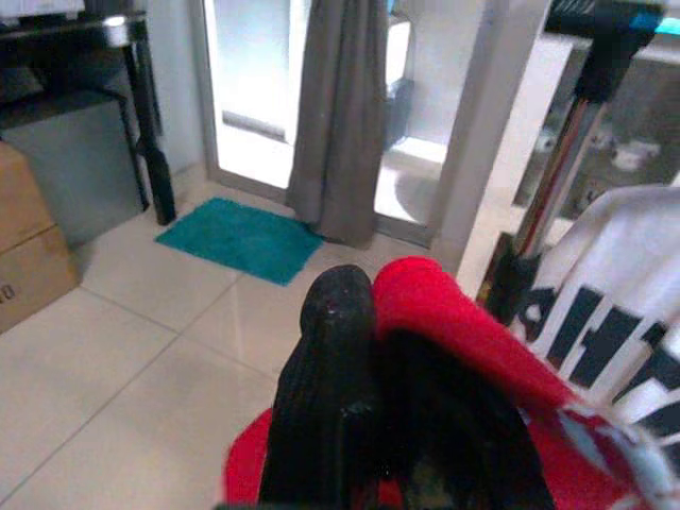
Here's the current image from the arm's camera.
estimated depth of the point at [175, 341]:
46.4 inches
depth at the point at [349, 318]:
2.7 inches
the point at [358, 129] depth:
48.6 inches
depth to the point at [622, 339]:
15.9 inches
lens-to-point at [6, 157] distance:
41.5 inches
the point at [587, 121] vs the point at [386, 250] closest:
the point at [587, 121]
